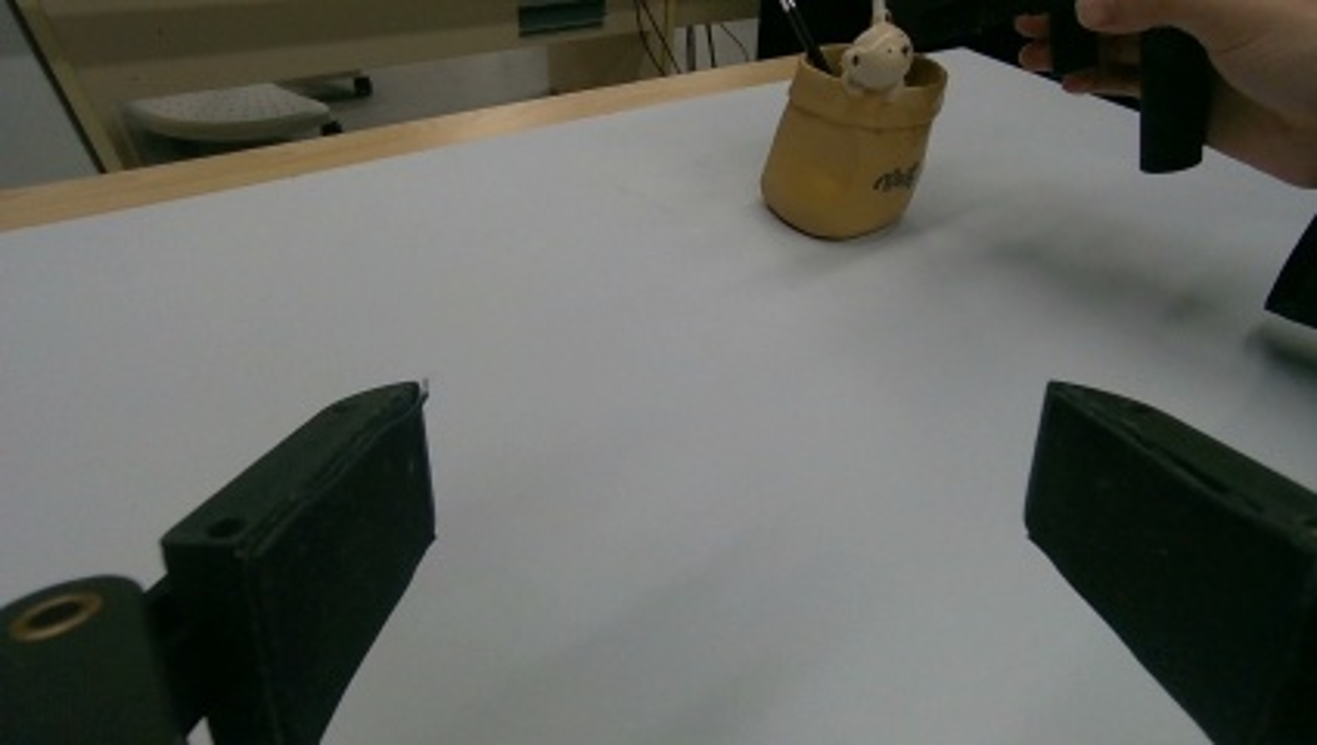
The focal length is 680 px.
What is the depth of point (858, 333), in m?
0.294
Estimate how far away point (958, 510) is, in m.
0.225
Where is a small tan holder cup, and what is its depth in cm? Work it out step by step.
Pixel: (843, 166)
Edge pixels: (782, 120), (921, 162)
Size in the image = sqrt((921 - 782)^2 + (162 - 120)^2) = 145 px
Real size ≈ 7.3 cm
Depth = focal length * real size / size in the image = 680 * 7.3 / 145 = 34.2 cm
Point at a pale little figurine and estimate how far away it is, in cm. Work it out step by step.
Pixel: (880, 54)
Edge pixels: (856, 40), (904, 74)
Size in the image = sqrt((904 - 856)^2 + (74 - 40)^2) = 59 px
Real size ≈ 2.6 cm
Depth = focal length * real size / size in the image = 680 * 2.6 / 59 = 30.0 cm
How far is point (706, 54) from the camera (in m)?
1.912
